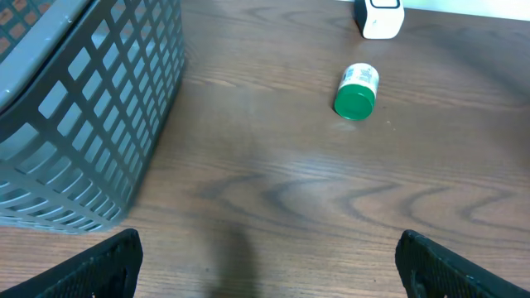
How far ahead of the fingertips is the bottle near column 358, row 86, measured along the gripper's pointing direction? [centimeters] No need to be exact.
around 38 centimeters
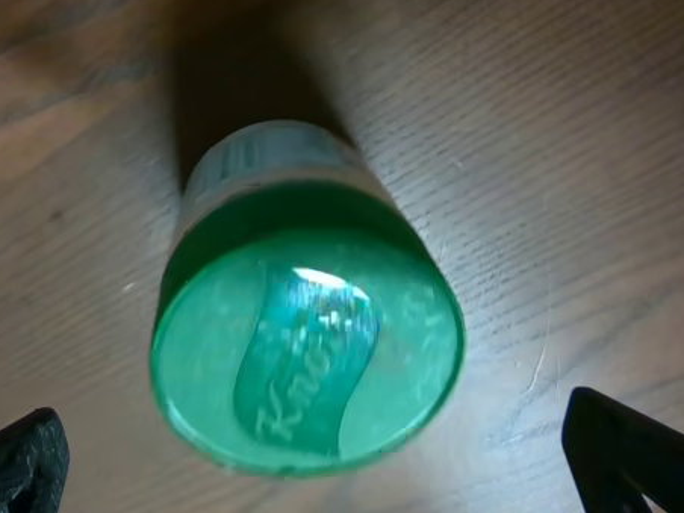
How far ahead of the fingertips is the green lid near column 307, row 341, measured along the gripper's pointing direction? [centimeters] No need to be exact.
around 1 centimeter
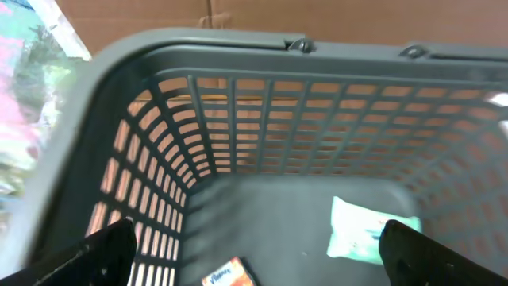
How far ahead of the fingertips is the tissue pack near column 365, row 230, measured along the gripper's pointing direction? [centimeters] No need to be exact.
around 20 centimeters
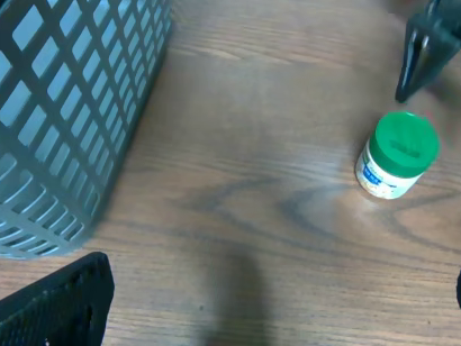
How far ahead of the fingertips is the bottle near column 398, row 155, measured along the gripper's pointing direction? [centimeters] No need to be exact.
around 23 centimeters
